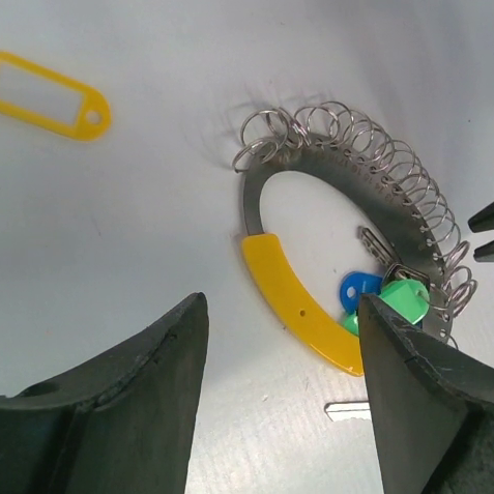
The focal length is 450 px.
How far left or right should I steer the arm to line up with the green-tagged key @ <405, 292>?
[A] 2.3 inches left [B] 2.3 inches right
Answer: B
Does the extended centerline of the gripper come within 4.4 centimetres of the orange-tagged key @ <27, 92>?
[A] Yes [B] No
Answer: B
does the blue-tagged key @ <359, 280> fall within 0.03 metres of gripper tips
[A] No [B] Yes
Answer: A
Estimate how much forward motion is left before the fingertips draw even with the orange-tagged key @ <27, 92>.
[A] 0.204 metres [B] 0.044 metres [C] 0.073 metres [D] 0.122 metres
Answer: C
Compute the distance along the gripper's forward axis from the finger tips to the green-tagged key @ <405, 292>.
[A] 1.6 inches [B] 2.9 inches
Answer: A
